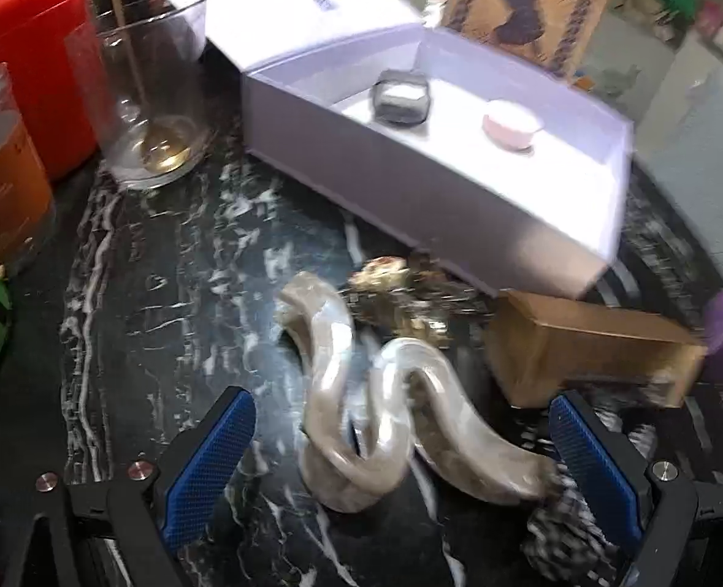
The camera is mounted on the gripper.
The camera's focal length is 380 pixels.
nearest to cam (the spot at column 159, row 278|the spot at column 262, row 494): spot at column 262, row 494
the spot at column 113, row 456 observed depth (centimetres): 12.2
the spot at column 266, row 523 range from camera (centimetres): 11.9
